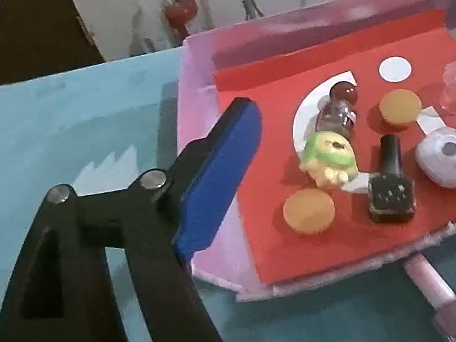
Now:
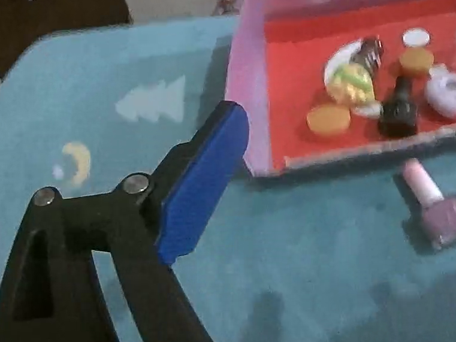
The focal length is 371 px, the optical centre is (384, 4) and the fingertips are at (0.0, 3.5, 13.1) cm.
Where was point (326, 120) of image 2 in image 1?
[306, 215]
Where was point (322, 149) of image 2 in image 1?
[306, 255]
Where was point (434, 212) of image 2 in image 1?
[447, 314]
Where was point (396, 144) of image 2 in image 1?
[395, 253]
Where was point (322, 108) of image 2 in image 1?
[299, 193]
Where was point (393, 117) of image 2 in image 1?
[386, 205]
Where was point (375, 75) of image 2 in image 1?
[354, 135]
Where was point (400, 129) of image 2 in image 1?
[396, 219]
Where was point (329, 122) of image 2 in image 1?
[310, 218]
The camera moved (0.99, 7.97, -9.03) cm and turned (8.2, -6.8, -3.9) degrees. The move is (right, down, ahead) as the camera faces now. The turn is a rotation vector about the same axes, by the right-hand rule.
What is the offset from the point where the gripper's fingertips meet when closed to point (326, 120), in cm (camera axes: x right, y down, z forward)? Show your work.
Same point in image 1: (306, 215)
Lens distortion: too large to triangulate
Depth ≈ 30.4 cm
Right of the camera ≈ -5.0 cm
Down from the camera ≈ 9.9 cm
From the fingertips = (right, down, depth) - fingertips = (-5.0, 9.9, 30.4) - (0.0, 3.5, 13.1) = (-5.0, 6.4, 17.3) cm
Would the fingertips close on that exact spot? no
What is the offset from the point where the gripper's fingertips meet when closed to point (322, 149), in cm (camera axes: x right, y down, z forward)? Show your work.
Same point in image 1: (306, 255)
Lens distortion: too large to triangulate
Depth ≈ 29.4 cm
Right of the camera ≈ -5.2 cm
Down from the camera ≈ 12.3 cm
From the fingertips = (right, down, depth) - fingertips = (-5.2, 12.3, 29.4) - (0.0, 3.5, 13.1) = (-5.2, 8.8, 16.3) cm
Would the fingertips close on that exact spot? no
